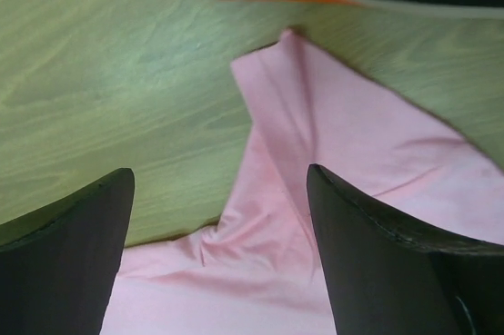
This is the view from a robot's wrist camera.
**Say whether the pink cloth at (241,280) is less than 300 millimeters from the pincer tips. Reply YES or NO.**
YES

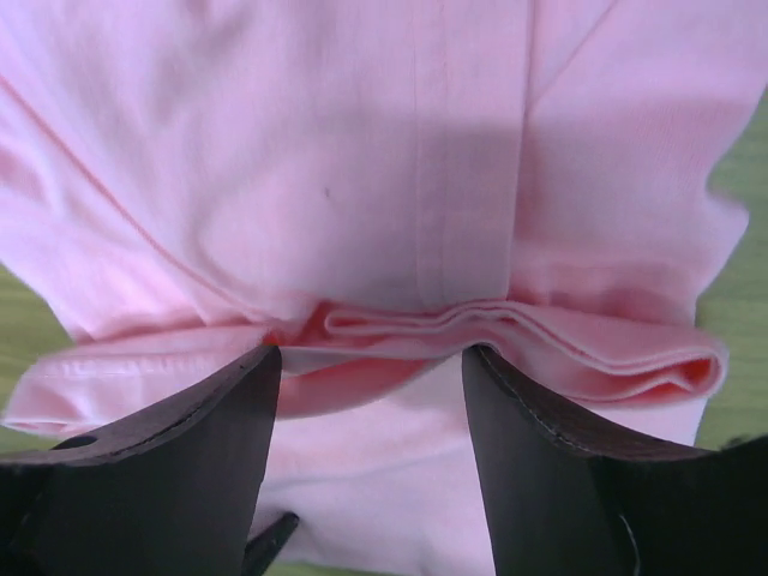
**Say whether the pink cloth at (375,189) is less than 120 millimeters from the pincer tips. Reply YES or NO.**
YES

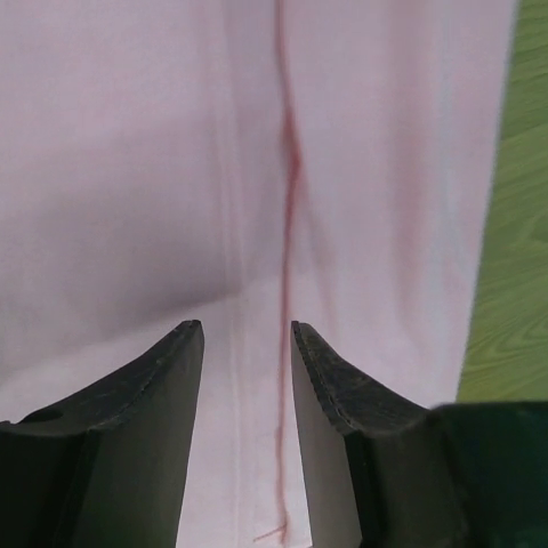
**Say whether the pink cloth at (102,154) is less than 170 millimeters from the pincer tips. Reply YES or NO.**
YES

